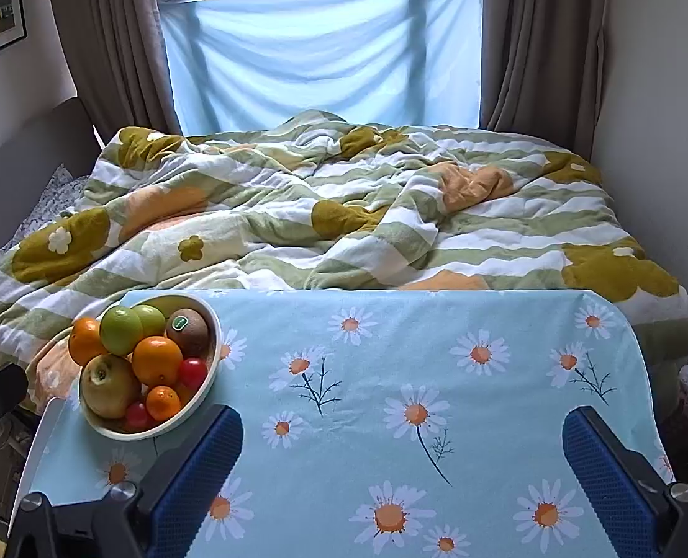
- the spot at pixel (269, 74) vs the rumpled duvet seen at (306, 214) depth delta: 57 centimeters
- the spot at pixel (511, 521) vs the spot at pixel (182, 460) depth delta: 16 centimeters
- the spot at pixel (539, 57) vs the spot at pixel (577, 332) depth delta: 70 centimeters
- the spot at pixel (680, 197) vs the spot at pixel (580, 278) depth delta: 9 centimeters
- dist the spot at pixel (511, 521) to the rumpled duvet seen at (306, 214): 73 centimeters
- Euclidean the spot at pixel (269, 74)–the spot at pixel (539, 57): 106 centimeters
